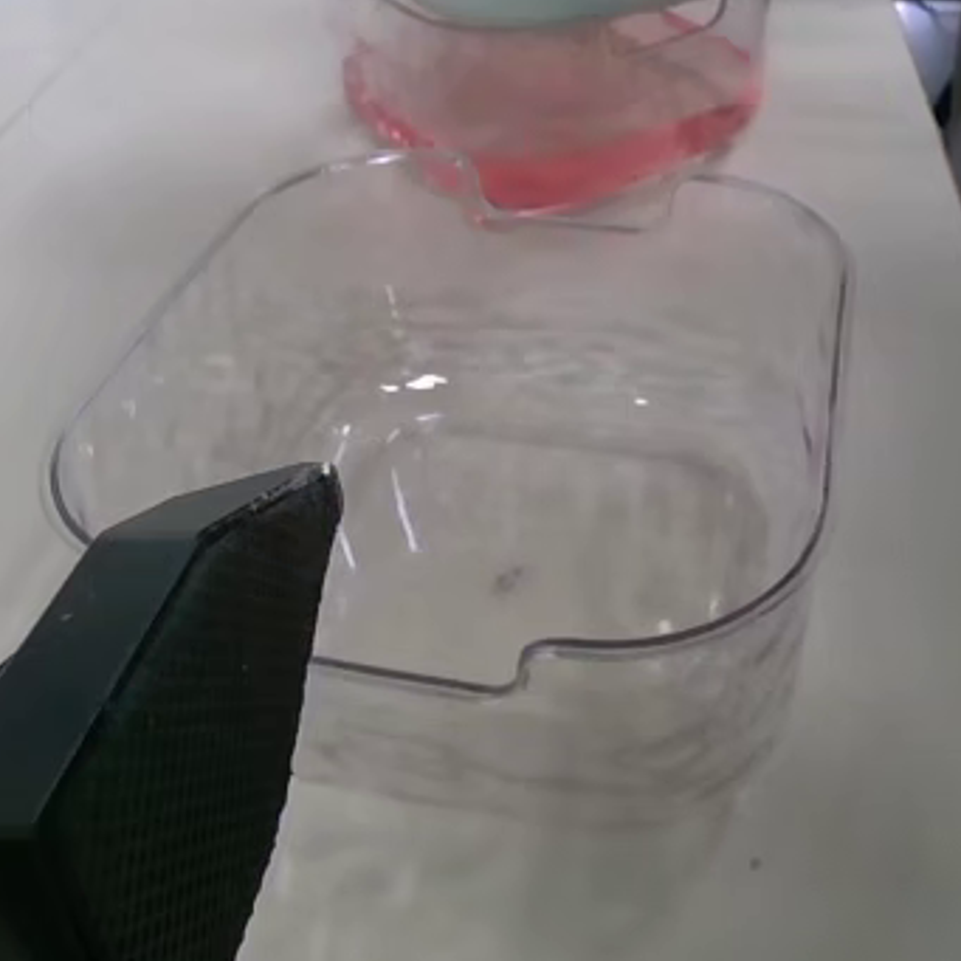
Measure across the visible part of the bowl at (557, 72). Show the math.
Real span ≈ 16.6 cm
Endpoints: (342, 69), (762, 76)
Span in the image = √((762 − 342)² + (76 − 69)²) = 420 px
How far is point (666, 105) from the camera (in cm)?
40.1
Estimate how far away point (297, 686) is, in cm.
8.9
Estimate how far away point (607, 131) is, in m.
0.393
